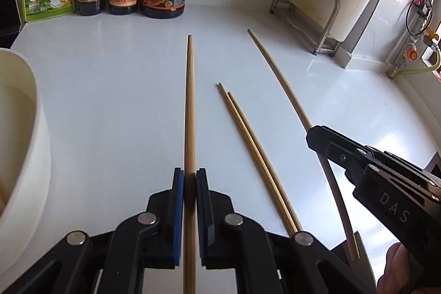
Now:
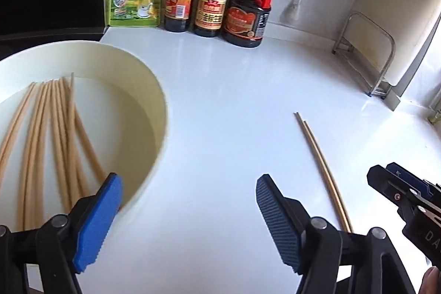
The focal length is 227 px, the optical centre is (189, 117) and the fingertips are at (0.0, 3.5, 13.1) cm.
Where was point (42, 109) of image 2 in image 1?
out of view
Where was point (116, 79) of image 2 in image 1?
[14, 82]
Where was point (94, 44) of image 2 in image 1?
out of view
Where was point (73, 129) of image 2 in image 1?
out of view
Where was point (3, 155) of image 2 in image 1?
out of view
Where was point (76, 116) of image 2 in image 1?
out of view
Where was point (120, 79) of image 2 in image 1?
[17, 81]
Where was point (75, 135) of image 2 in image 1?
out of view
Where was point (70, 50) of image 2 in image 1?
out of view
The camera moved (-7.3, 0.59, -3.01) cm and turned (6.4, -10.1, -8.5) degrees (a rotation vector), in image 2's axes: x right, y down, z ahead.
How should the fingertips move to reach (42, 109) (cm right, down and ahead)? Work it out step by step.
Same point in image 1: out of view, so can't triangulate
Depth ≈ 25.4 cm
Right of the camera ≈ -19.4 cm
Down from the camera ≈ -1.2 cm
From the fingertips = (right, down, depth) - fingertips = (-19.4, -1.2, 25.4) - (0.0, 3.5, 13.1) = (-19.4, -4.7, 12.3) cm
Between the fingers? no
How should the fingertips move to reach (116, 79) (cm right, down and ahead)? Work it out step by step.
Same point in image 1: (14, 82)
Lens distortion: too large to triangulate
Depth ≈ 29.8 cm
Right of the camera ≈ -10.0 cm
Down from the camera ≈ -5.3 cm
From the fingertips = (right, down, depth) - fingertips = (-10.0, -5.3, 29.8) - (0.0, 3.5, 13.1) = (-10.0, -8.8, 16.7) cm
Between the fingers? no
